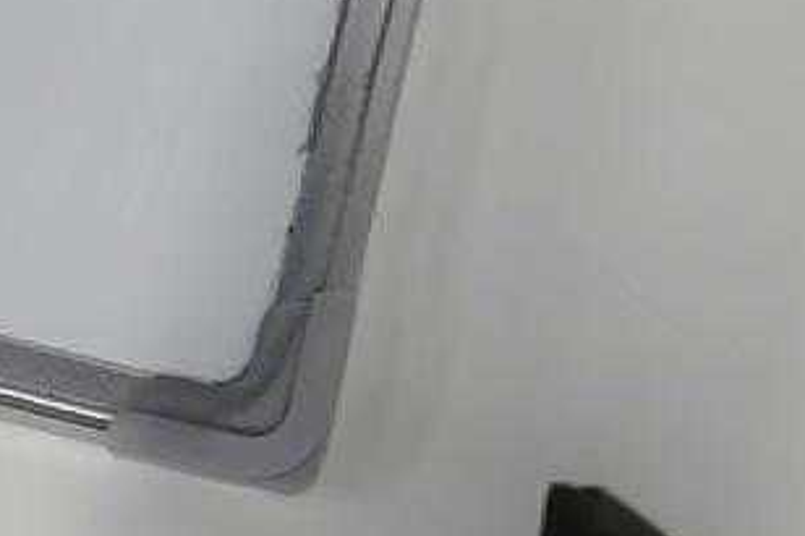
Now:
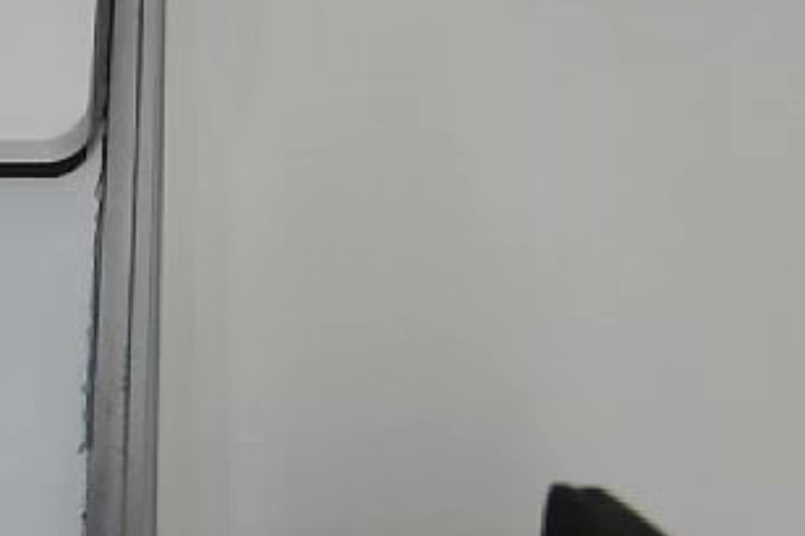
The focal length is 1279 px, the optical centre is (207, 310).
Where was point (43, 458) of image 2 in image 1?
[255, 147]
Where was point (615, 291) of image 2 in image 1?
out of view
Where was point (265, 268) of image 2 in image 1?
out of view
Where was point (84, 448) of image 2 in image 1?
[305, 149]
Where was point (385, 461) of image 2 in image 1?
[642, 247]
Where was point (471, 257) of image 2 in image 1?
out of view
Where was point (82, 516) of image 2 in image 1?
[286, 227]
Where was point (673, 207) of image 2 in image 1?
out of view
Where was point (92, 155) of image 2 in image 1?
out of view
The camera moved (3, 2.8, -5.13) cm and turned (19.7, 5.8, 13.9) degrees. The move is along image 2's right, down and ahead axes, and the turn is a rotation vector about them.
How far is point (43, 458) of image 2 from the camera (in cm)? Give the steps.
In image 1: (255, 147)
Lens distortion: small
Corrected for the turn = (255, 147) rotated by (-19.7, -5.8, -13.9) degrees = (138, 597)
Parallax in y = 597 − 458 = 139 px
Pixels from centre = 597 − 310 = 287 px
Depth = (focal length × move down − pixels from centre × move ahead) / parallax = (1279 × 2.8 − 287 × (-5.13)) / 139 = (3581.2 − (-1472.31)) / 139 = 5053.51 / 139 = 36.4 cm
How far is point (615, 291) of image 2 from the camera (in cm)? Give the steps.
In image 1: out of view, so can't triangulate
Estimated depth ≈ 39.6 cm
